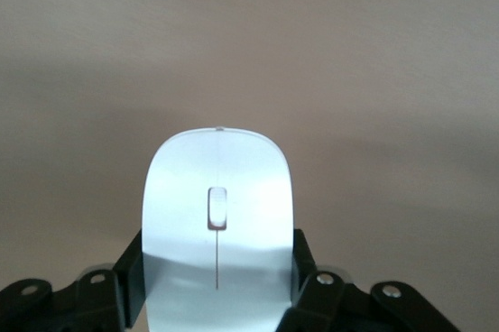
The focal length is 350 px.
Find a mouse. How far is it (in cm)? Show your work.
Position in the image: (218, 221)
Opposite edges: (142, 232), (292, 232)
Span in the image = 292 - 142 = 150 px
Actual span ≈ 5.9 cm
Depth = focal length * actual span / span in the image = 350 * 5.9 / 150 = 13.8 cm
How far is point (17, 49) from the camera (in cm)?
27.3
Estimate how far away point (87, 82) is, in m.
0.27
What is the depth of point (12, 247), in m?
0.30
